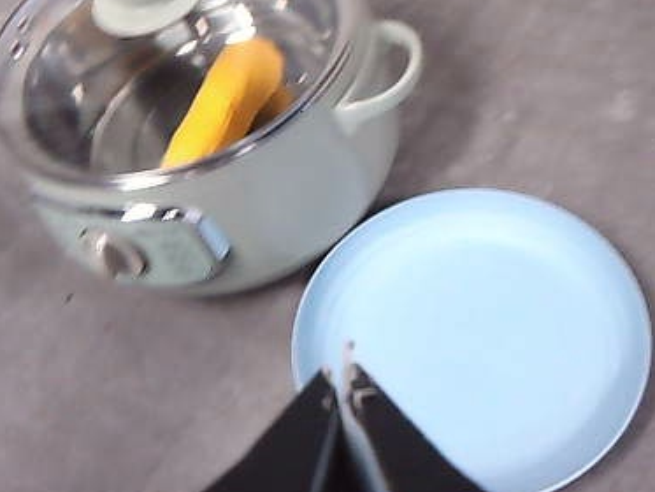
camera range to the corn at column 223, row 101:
48.8 cm
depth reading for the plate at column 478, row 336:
46.2 cm
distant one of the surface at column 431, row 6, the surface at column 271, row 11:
The surface at column 431, row 6
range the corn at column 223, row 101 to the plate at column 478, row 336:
21.0 cm
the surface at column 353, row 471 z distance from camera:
10.5 cm
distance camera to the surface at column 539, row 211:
48.1 cm
